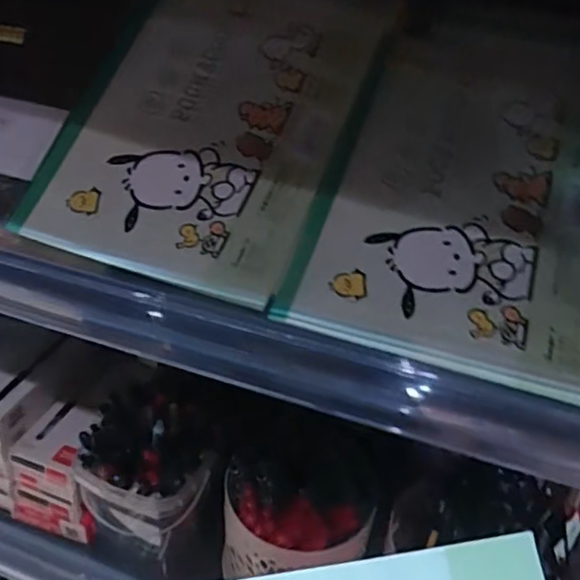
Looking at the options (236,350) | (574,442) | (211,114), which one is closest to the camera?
(574,442)

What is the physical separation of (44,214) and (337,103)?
0.21 metres

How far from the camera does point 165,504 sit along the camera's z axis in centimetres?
50.1

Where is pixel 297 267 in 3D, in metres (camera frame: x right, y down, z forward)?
(0.005, -0.014, 0.355)

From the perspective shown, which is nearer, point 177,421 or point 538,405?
point 538,405

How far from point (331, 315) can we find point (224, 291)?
0.211 ft

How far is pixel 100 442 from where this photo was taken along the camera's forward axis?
531 mm

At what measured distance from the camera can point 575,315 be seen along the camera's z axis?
33.4 cm

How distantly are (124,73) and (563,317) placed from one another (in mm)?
331

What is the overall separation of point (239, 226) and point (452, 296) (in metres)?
0.14

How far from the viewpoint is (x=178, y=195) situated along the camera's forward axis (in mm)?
390

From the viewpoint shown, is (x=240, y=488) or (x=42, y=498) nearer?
(x=240, y=488)

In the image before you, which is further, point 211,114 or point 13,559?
point 13,559

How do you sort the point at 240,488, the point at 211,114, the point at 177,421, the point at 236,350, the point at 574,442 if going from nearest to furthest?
1. the point at 574,442
2. the point at 236,350
3. the point at 211,114
4. the point at 240,488
5. the point at 177,421

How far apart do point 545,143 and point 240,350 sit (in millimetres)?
244

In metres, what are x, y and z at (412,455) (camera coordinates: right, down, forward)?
(0.109, 0.146, 0.535)

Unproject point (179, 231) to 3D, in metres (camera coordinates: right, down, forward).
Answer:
(-0.070, -0.037, 0.374)

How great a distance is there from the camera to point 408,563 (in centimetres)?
27.1

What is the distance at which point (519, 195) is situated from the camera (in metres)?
0.38

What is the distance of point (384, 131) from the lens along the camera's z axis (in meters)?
0.40

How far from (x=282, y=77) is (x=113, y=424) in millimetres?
336

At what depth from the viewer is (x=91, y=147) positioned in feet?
1.32

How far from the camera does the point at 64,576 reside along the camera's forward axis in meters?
0.57
